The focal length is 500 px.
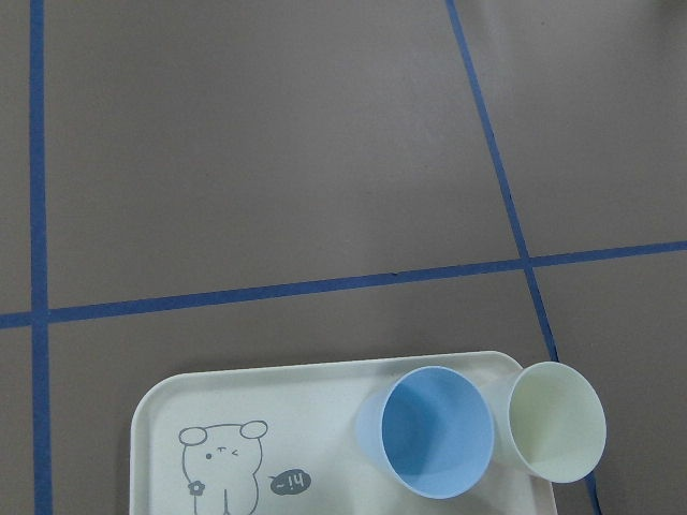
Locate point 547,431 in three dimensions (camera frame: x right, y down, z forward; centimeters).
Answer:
(15.2, 12.8, 37.1)

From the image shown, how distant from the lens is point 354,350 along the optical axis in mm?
394

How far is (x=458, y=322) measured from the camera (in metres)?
0.427

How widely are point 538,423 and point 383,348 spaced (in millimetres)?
129

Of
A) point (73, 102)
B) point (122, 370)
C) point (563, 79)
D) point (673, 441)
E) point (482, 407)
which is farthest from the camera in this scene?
point (563, 79)

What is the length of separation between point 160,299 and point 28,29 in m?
0.250

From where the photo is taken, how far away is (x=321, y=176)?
434 mm

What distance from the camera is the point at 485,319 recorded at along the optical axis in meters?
0.435

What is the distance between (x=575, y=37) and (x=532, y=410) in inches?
17.68

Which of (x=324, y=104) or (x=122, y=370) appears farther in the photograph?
(x=324, y=104)

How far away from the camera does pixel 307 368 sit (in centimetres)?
36.7

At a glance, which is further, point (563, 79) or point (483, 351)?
point (563, 79)

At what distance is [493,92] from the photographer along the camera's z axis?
1.712 feet

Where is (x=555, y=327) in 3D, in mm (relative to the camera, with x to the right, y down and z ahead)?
(192, 61, 453)

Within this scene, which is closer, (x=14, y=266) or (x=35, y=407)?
(x=35, y=407)

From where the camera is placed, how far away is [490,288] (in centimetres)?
44.7

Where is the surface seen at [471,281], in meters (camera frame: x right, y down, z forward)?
(0.113, 0.019, 0.443)

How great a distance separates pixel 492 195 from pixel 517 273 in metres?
0.078

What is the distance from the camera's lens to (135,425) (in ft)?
1.070

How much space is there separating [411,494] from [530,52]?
1.556 feet

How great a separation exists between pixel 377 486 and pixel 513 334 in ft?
0.579

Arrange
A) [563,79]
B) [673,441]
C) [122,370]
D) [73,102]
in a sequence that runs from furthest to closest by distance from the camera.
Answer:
[563,79]
[673,441]
[73,102]
[122,370]

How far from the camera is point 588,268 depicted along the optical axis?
484 mm
